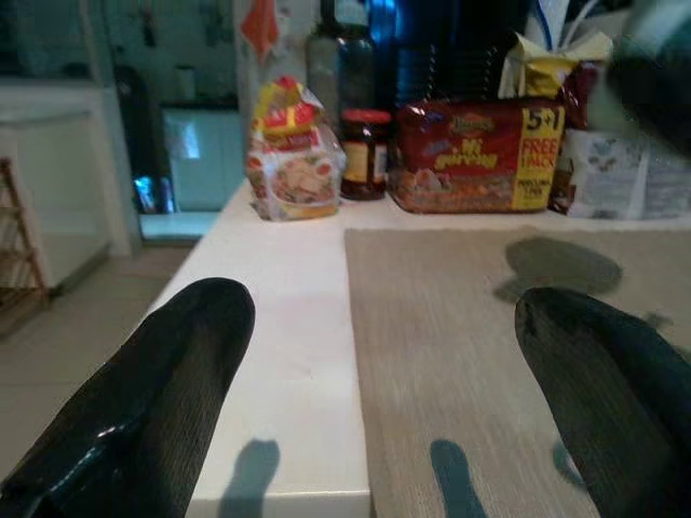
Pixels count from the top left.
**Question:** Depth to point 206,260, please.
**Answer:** 15.0 inches

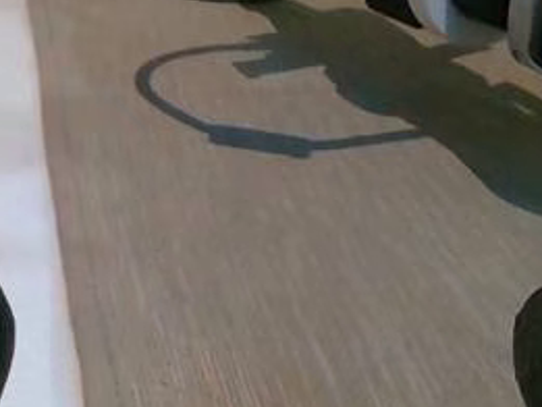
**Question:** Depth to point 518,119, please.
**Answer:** 12.6 inches

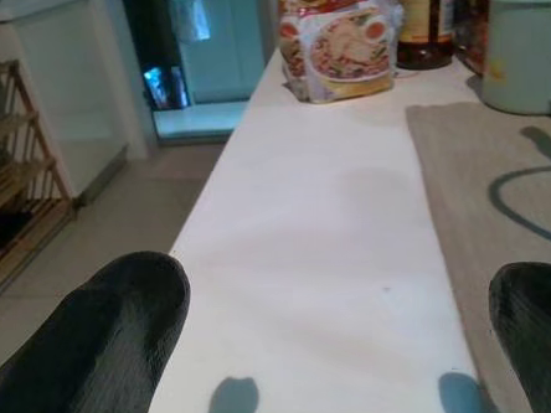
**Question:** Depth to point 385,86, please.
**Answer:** 17.7 inches

